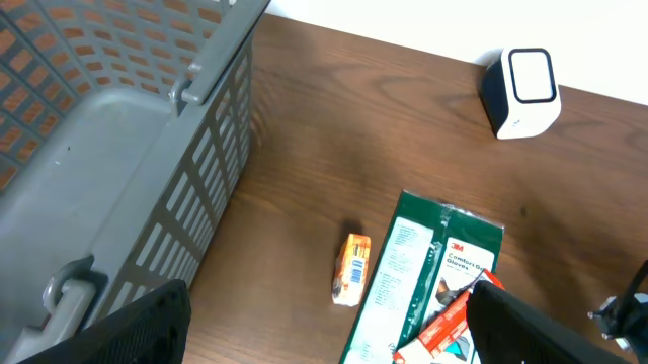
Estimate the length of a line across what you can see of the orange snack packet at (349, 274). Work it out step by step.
Real span ≈ 7.6 cm
Edges: (346, 304), (355, 235)
Apparent span = √((355 − 346)² + (304 − 235)²) = 70 px
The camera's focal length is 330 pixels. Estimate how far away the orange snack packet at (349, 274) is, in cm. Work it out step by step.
Distance = focal length × real span / apparent span = 330 × 7.6 / 70 = 35.8 cm
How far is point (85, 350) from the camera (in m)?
0.059
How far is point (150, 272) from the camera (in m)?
0.212
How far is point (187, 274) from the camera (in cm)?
31.6
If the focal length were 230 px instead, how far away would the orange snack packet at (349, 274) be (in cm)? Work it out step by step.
Distance = focal length × real span / apparent span = 230 × 7.6 / 70 = 25.0 cm
